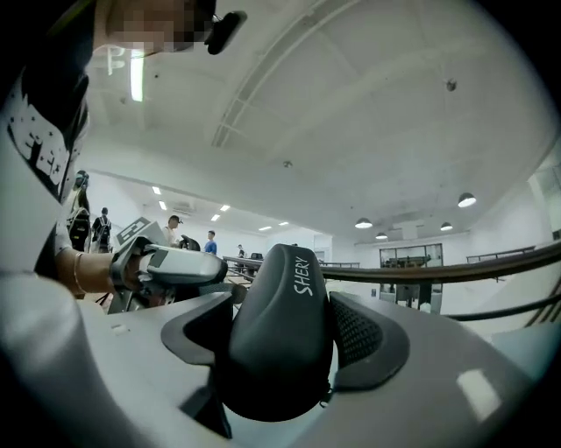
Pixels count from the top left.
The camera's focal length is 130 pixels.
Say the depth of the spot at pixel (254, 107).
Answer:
Estimated at 1.94m.
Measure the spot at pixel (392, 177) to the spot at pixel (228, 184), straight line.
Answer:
Close to 4.68m.
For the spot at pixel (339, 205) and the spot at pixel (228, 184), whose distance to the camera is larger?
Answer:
I'd go with the spot at pixel (339, 205).
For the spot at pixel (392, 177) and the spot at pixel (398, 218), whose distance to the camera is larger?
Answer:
The spot at pixel (398, 218) is farther.
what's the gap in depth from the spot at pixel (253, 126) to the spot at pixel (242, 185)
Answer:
It's 0.78m farther away.
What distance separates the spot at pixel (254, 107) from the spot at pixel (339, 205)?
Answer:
They're about 4.62m apart.
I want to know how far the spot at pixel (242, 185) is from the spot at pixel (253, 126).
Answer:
I get 1.41m.
